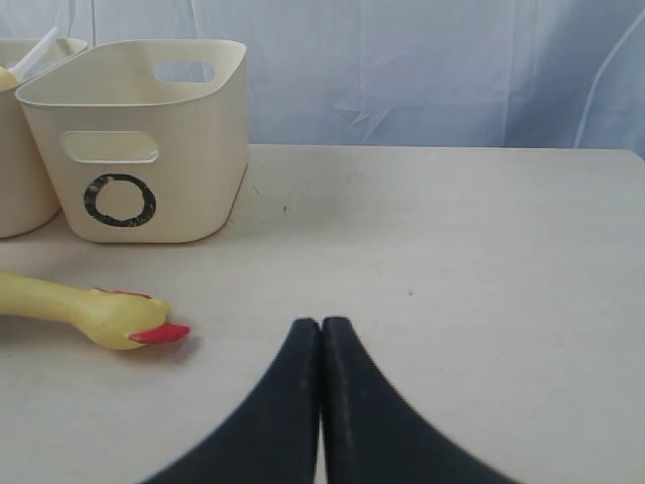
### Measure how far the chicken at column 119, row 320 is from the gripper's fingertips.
About 27.1 cm

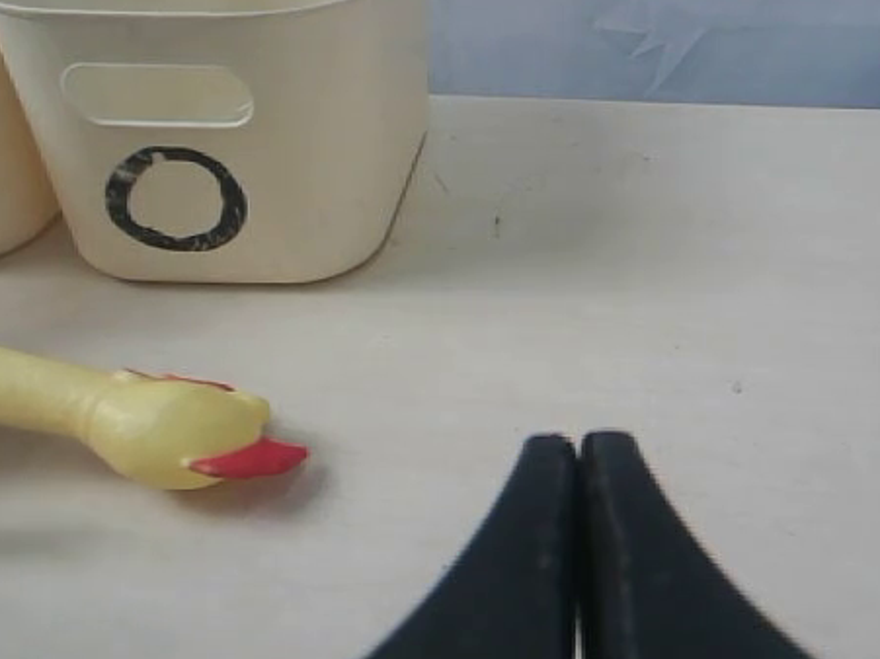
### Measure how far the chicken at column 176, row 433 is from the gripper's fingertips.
About 27.2 cm

